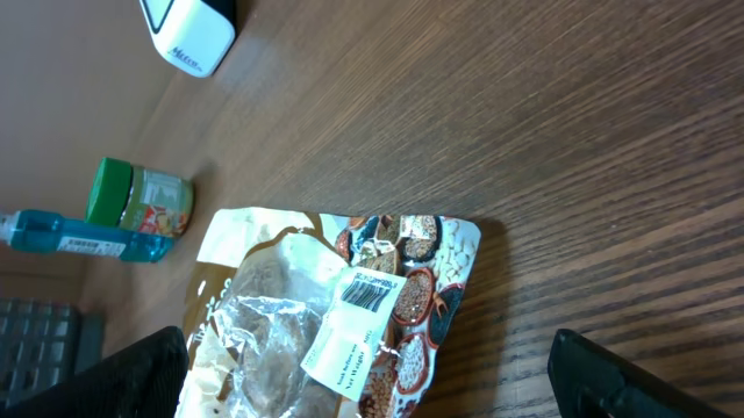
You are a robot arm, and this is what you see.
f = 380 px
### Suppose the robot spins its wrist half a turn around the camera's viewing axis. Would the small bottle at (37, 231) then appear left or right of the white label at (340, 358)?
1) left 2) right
2)

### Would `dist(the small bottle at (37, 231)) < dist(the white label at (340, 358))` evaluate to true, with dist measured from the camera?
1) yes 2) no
2)

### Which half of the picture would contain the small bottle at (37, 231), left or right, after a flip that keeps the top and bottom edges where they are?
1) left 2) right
2)

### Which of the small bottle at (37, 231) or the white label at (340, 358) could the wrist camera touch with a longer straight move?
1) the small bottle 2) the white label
1)

